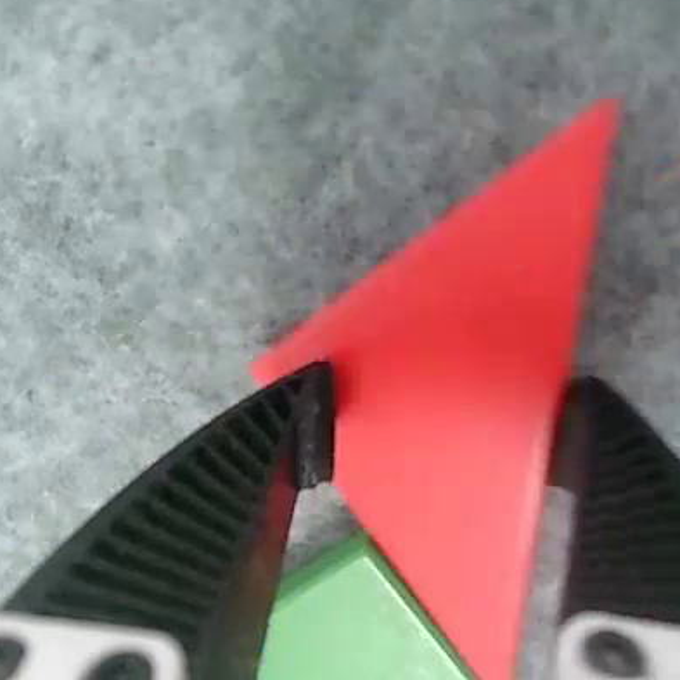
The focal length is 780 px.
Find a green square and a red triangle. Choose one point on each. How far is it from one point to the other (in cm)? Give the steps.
Green square: at (345, 620), depth ≈ 12.6 cm
Red triangle: at (449, 346), depth ≈ 11.3 cm
Difference in the image plane ≈ 4.8 cm
Depth difference = 12.6 − 11.3 = 1.3 cm
Total distance = √(difference in the image plane² + depth difference²) = √(4.8² + 1.3²) = 5.0 cm
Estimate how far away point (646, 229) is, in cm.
10.8
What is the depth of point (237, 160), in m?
0.120
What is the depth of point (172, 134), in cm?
12.1
